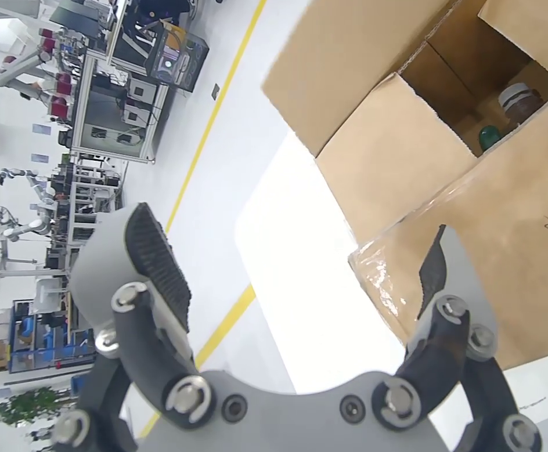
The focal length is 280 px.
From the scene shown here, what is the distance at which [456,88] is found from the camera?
0.276 m

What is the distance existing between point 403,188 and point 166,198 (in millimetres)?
3127

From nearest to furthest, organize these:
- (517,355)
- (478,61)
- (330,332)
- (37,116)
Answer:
(517,355), (478,61), (330,332), (37,116)

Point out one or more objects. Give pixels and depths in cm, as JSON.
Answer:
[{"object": "green cap", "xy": [489, 136], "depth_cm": 29.6}, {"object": "brown jar", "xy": [522, 98], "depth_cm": 25.2}]

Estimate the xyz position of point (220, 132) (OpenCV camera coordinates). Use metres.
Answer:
(-0.421, -0.745, 2.204)

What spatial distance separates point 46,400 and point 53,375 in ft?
2.034

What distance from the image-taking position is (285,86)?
0.274 m

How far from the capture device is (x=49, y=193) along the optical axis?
471.5 cm

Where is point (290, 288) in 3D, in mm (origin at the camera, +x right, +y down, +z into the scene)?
(34, 127, 575)

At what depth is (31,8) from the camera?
451.9 cm

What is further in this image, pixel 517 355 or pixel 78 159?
pixel 78 159

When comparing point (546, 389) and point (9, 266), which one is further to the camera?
point (9, 266)

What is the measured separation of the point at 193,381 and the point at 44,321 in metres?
6.391

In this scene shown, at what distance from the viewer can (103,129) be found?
10.374 feet

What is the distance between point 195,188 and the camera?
2.502m

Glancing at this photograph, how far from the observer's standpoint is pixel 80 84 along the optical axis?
2.765 meters

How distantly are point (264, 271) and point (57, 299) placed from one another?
217.39 inches

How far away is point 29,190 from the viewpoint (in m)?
4.991
